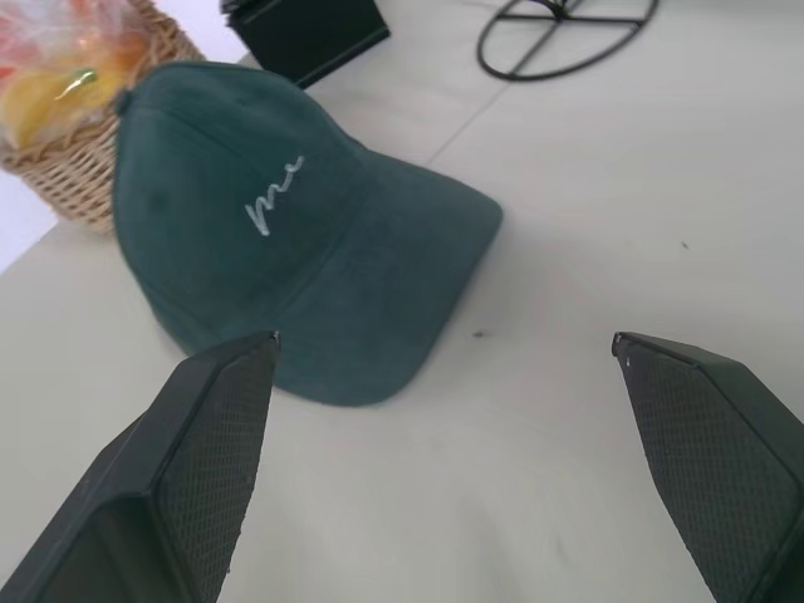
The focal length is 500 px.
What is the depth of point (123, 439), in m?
0.063
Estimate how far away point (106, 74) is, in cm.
38.3
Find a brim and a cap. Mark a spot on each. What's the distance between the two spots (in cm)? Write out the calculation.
Brim: pixel (361, 329), depth ~ 25.0 cm
Cap: pixel (260, 220), depth ~ 24.2 cm
Difference across the image ~ 7.3 cm
Depth difference = 25.0 - 24.2 = 0.8 cm
Straight-line distance = sqrt(difference across the image**2 + depth difference**2) = sqrt(7.3**2 + 0.8**2) = 7.3 cm
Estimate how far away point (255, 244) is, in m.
0.245
